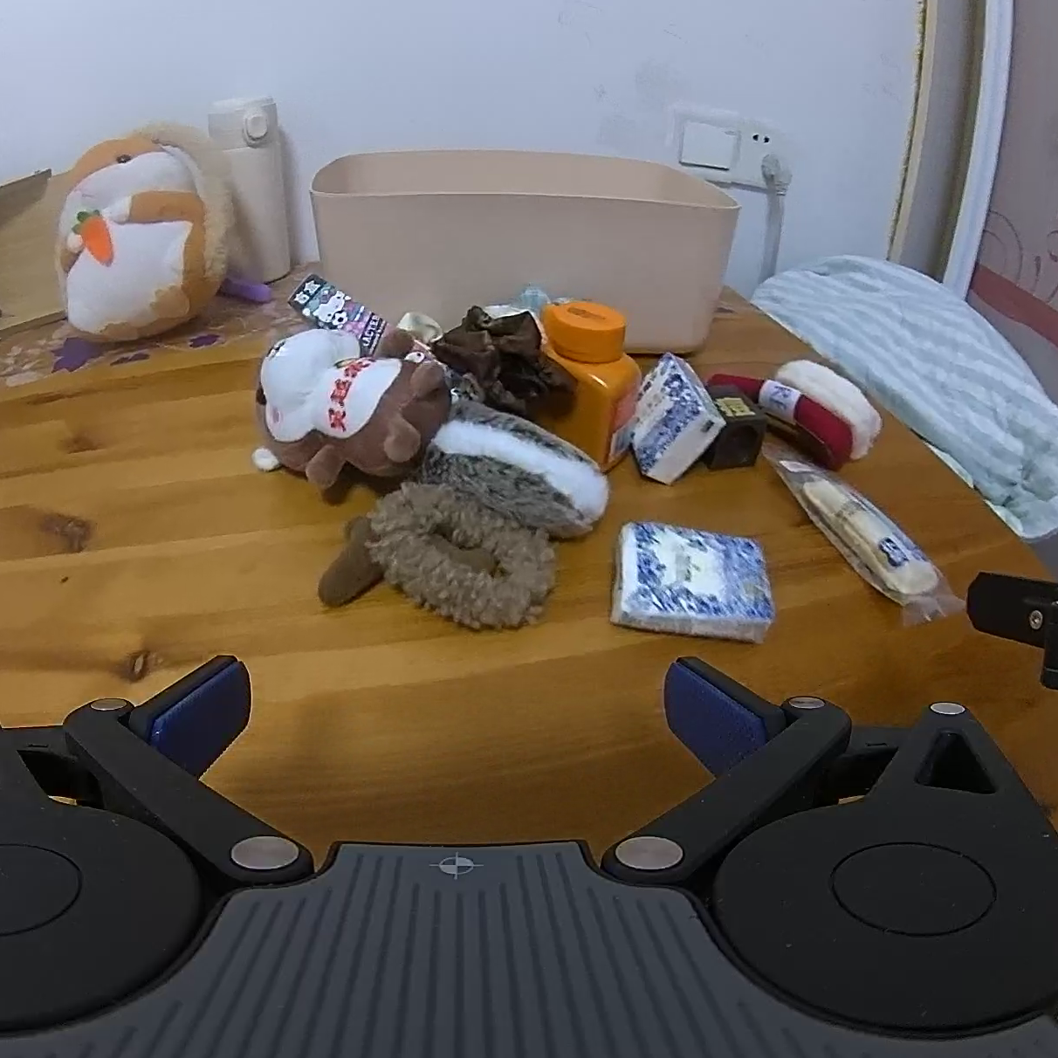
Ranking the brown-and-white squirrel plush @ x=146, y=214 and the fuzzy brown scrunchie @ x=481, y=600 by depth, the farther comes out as the brown-and-white squirrel plush.
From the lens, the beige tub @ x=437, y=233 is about 36.9 centimeters away.
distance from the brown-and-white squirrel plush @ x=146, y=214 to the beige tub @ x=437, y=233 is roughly 23.1 centimeters
